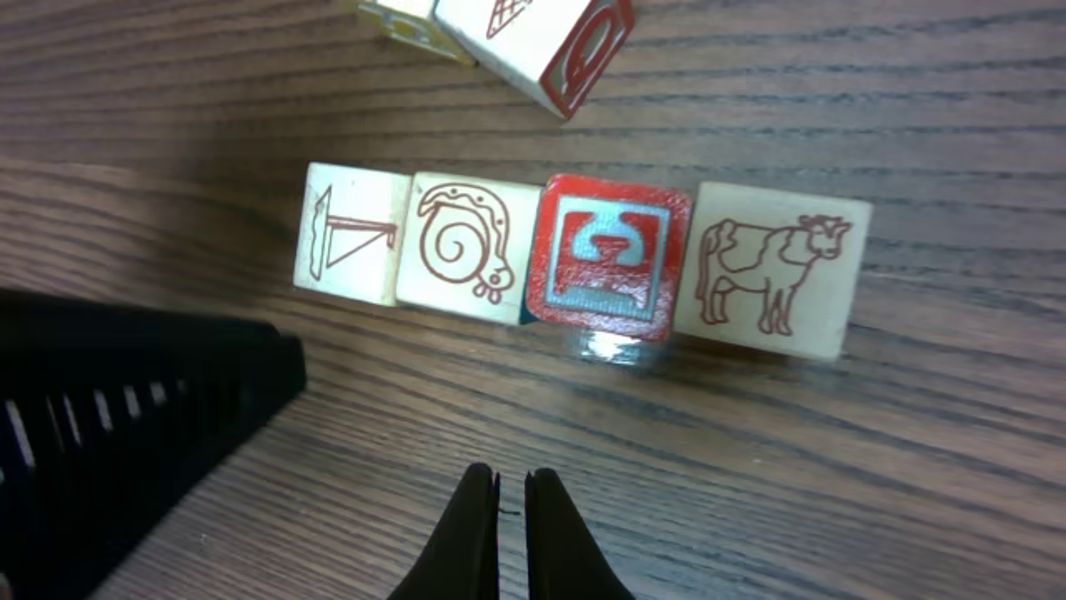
Query: If a divider is placed between the snail cube near (472, 215) and the cow cube near (778, 240), on which side of it in the image does the cow cube near (778, 240) end up, right or left?
A: right
B: left
Result: A
Query: To make the red-faced cube near (612, 225)'s bounding box enclose the cow cube near (778, 240) as well, do you extend it on the right or left side?
A: left
B: right
Result: B
